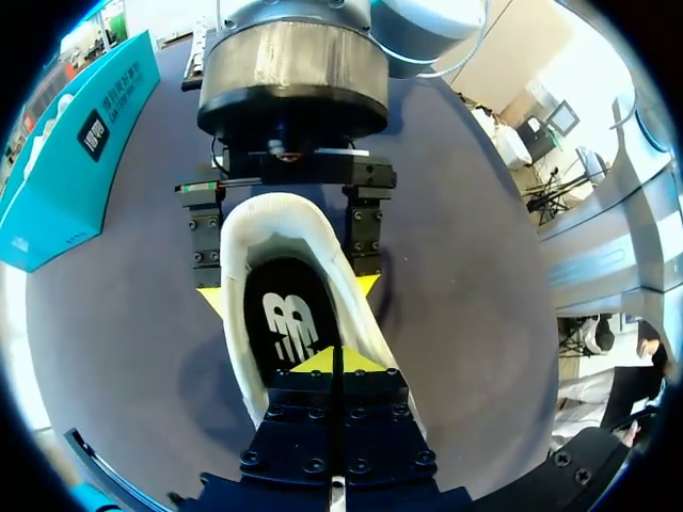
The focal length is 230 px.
[INFO] closer to viewer the spot at 159,257 vs the spot at 292,319: The spot at 292,319.
[INFO] distance camera to the white logo at 287,320: 5.6 in.
[INFO] the heel collar at 239,228/the spot at 192,329 closer to camera: The heel collar at 239,228.
[INFO] measured depth of the spot at 200,360: 6.0 in.
[INFO] the spot at 386,411 distance to camera: 2.6 in.
[INFO] the spot at 448,131 depth estimate: 11.7 in.
[INFO] the spot at 161,143 distance from viewpoint: 7.6 in.
